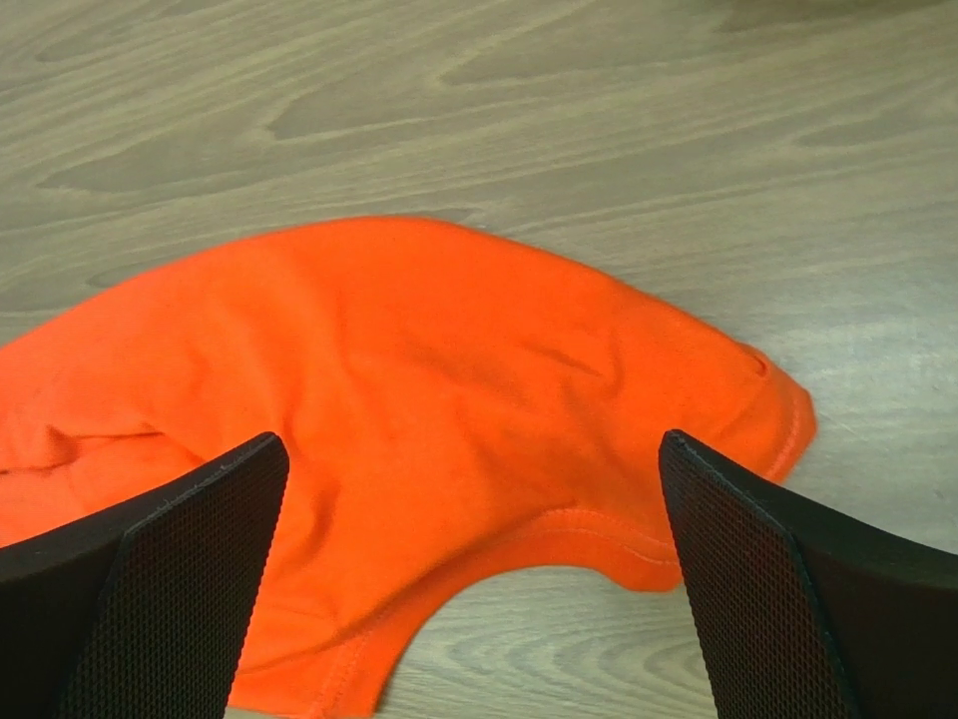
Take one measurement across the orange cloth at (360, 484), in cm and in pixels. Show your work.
Physical size ≈ 21.1 cm
Opposite edges: (258, 237), (419, 626)
Apparent size = √((419 − 258)² + (626 − 237)²) = 421 px
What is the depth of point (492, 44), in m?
0.32
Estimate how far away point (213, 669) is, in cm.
11.1
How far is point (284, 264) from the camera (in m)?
0.33
